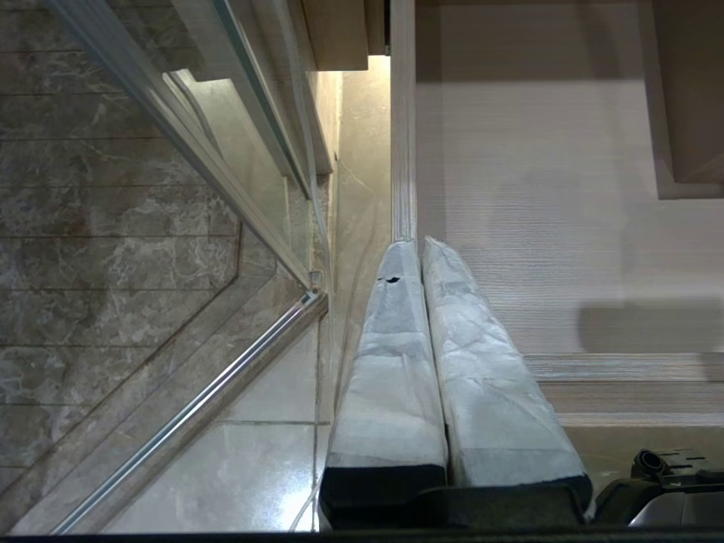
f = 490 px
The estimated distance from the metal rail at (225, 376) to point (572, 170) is 48.3 cm.
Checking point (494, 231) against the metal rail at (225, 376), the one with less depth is point (494, 231).
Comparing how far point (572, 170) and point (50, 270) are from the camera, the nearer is point (572, 170).
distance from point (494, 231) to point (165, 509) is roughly 54.9 cm
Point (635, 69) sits 47.0 cm from the camera.
